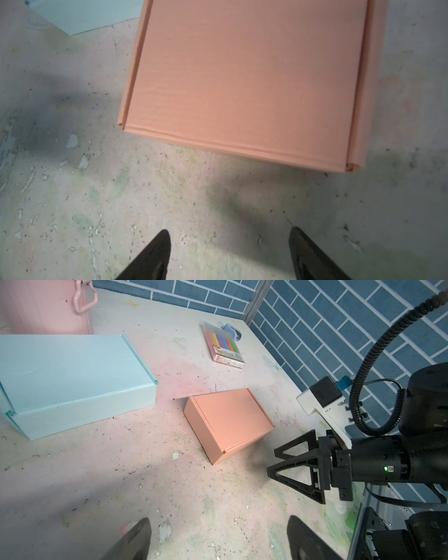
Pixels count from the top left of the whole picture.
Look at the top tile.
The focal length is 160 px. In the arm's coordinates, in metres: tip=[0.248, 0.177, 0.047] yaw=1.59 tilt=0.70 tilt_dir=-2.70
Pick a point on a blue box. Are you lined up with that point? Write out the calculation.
Blue box: at (84, 15)
Spot straight below the gripper: (240, 220)
Gap right in the picture ≈ -0.180 m
Gap up in the picture ≈ 0.211 m
Picture right, in the arm's axes = (cos(yaw), sin(yaw)) = (cos(1.59), sin(1.59)) = (-0.019, 1.000)
Picture up, in the arm's axes = (-sin(yaw), cos(yaw)) = (-1.000, -0.019)
Move = gap right · picture right + gap up · picture up = -0.180 · (-0.019, 1.000) + 0.211 · (-1.000, -0.019) = (-0.208, -0.184) m
Goal = tip + move = (0.248, 0.177) + (-0.208, -0.184) = (0.040, -0.007) m
Length of the move = √((-0.208)² + (-0.184)²) = 0.278 m
Lined up (within 0.02 m)? 0.278 ≥ 0.02, so no
